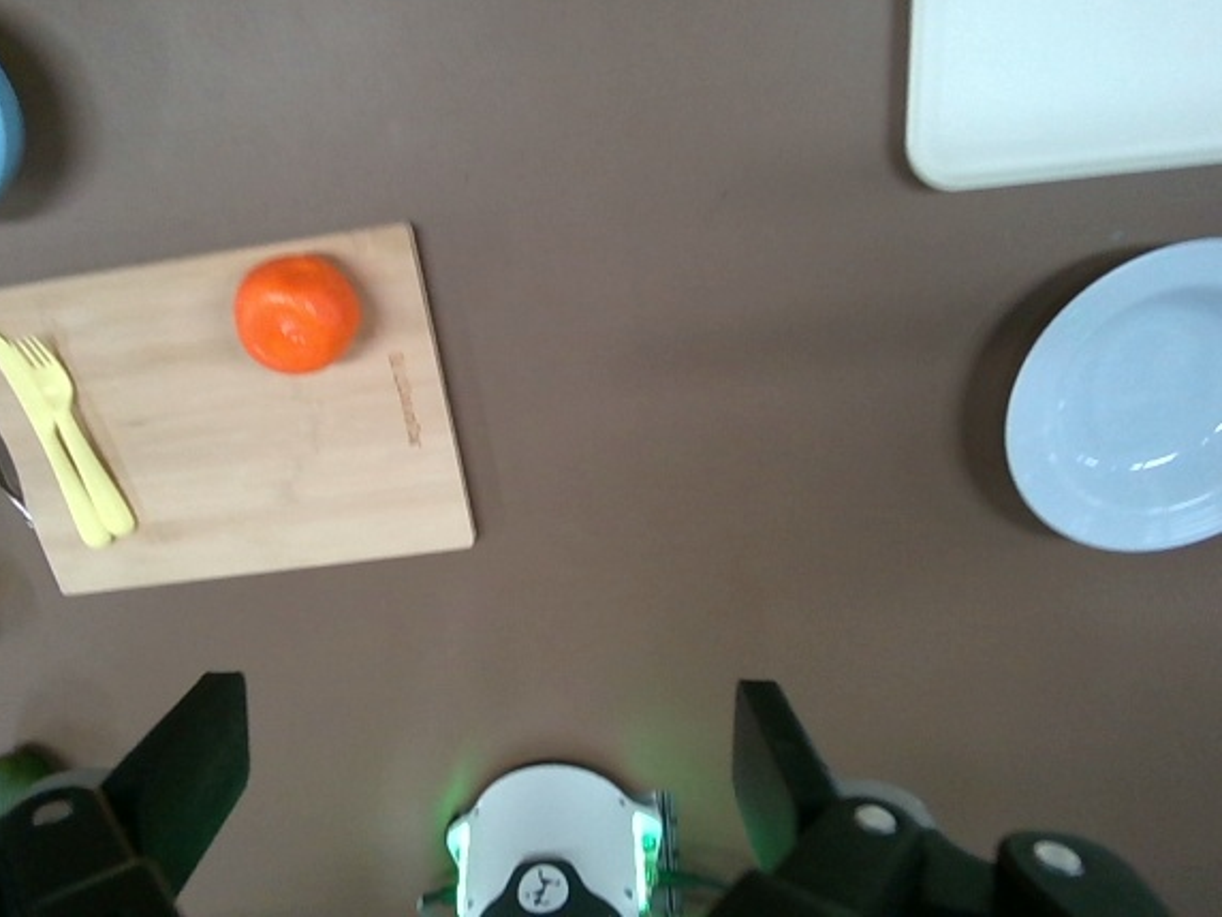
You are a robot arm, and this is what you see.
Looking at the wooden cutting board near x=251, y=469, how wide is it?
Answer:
Approx. 32.5 cm
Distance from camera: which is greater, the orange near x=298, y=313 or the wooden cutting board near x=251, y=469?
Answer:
The wooden cutting board
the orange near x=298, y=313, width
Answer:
Approx. 7.4 cm
